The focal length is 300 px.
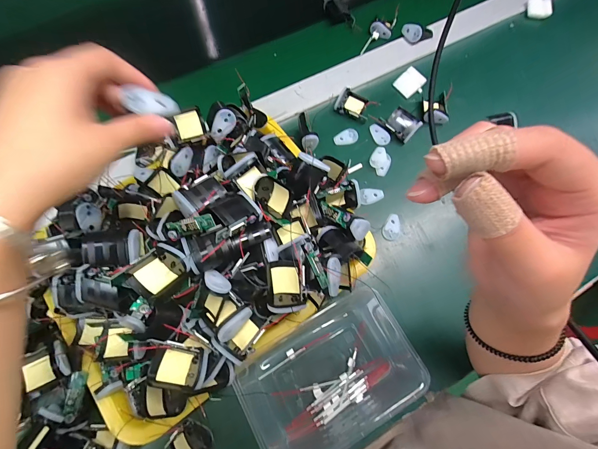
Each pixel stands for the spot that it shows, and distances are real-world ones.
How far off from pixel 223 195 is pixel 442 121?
1.129 ft

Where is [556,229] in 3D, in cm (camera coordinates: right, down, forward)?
(11.3, 0.2, 13.1)

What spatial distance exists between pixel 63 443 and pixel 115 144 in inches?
11.57

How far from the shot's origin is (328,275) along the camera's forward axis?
0.28 metres

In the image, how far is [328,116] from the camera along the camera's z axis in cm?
43.9

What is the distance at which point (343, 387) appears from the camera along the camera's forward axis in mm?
318

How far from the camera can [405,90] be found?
45.3 cm

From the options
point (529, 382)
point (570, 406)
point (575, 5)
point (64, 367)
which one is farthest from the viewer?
point (575, 5)

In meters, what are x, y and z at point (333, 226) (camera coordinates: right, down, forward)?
(0.035, 0.001, 0.308)

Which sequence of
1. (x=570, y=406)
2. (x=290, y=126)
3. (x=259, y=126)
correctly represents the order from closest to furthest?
(x=570, y=406) < (x=259, y=126) < (x=290, y=126)

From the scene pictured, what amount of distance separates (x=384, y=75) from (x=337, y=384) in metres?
0.43

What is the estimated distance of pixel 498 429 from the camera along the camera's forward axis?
0.25 metres

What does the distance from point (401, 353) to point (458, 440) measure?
0.09m

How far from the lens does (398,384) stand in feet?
1.06

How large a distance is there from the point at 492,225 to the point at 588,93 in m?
0.95

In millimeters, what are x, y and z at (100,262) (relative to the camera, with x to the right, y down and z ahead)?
(-176, 33, 263)

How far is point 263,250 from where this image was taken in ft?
0.92

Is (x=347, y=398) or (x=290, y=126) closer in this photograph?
(x=347, y=398)

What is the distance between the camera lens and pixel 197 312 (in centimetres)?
28.2

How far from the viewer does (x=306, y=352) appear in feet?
1.11

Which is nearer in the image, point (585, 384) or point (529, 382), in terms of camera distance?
point (585, 384)

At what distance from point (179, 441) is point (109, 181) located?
0.28 meters

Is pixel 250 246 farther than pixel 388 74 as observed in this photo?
No
